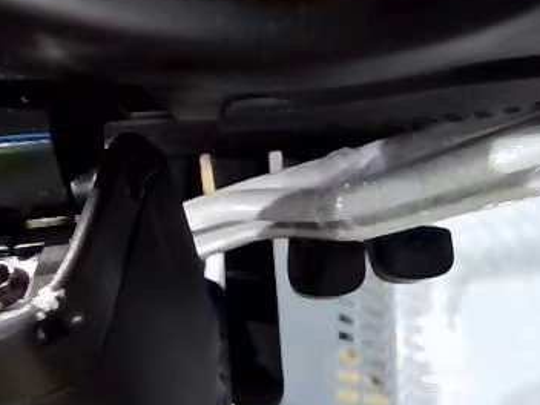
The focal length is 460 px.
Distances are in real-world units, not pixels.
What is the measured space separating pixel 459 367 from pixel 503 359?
0.097 ft

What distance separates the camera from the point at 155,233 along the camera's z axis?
6.5cm

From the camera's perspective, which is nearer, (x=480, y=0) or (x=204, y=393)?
(x=480, y=0)

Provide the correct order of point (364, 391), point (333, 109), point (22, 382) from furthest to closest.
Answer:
1. point (364, 391)
2. point (333, 109)
3. point (22, 382)

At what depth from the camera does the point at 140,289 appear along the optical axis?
6.0 centimetres

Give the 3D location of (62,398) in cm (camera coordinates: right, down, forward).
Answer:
(-2.4, 2.2, 5.0)

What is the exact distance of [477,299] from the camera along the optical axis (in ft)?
1.12

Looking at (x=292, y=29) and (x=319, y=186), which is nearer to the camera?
(x=292, y=29)

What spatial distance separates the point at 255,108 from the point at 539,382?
0.32 m

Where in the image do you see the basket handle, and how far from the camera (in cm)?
[494, 160], 8.7 cm

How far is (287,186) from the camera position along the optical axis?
0.10 meters

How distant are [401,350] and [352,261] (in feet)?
0.87

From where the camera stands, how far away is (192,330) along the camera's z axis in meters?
0.07

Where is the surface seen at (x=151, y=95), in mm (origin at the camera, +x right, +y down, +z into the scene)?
(-16, -14, 61)

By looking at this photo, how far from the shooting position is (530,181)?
0.09 meters

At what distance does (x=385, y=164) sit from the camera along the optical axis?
0.09 metres

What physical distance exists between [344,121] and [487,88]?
21mm

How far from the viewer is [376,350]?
1.155 feet
